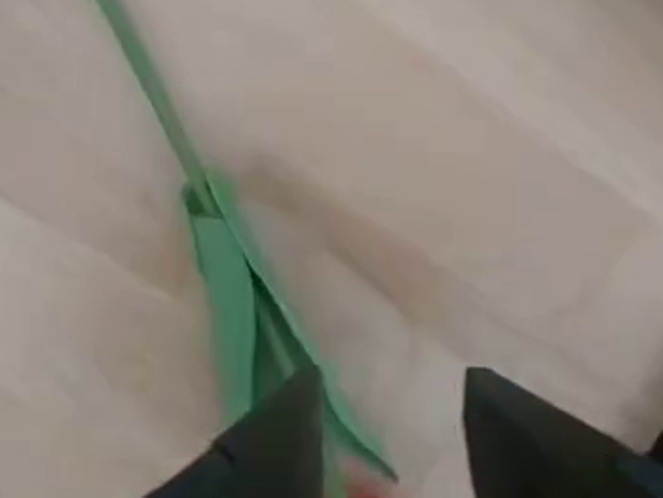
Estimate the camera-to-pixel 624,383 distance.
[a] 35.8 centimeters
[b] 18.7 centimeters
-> b
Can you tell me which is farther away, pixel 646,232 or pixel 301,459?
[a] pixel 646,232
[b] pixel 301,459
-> a
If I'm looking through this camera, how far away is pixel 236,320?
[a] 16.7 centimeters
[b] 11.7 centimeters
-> a
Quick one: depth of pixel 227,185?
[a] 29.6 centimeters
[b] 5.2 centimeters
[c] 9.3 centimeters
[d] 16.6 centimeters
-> d
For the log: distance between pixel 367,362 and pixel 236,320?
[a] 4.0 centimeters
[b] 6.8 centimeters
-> a
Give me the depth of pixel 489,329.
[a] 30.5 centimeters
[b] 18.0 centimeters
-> b
